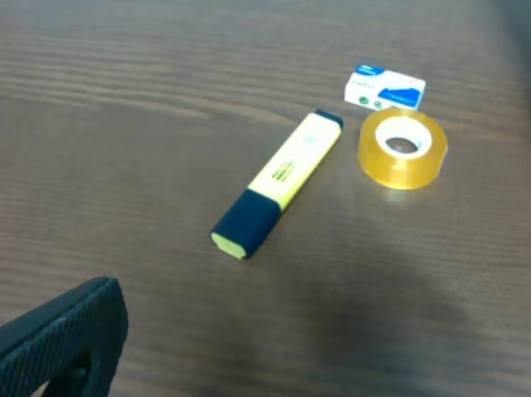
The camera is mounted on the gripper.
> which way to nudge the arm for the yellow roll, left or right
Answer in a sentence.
Horizontally, the yellow roll is offset from the gripper to the right.
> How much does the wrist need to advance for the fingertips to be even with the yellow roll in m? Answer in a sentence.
Ignoring sideways offset, the yellow roll is ahead of the fingertips along the gripper's pointing direction by 0.174 m.
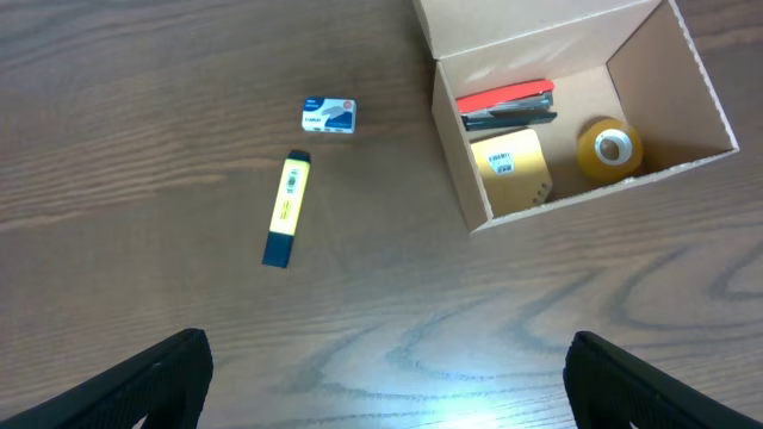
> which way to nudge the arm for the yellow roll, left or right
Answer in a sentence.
Horizontally, the yellow roll is offset from the gripper to the right.
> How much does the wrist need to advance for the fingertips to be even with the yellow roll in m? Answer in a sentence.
Ignoring sideways offset, the yellow roll is ahead of the fingertips along the gripper's pointing direction by 0.287 m.
